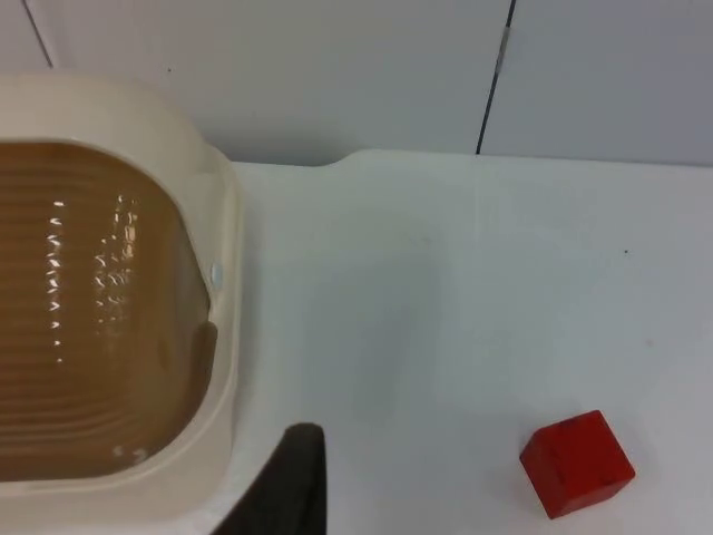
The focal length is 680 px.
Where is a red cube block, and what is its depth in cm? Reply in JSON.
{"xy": [577, 463], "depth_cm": 44.8}
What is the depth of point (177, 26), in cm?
58.0
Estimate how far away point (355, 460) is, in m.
0.501
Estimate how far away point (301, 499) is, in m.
0.086
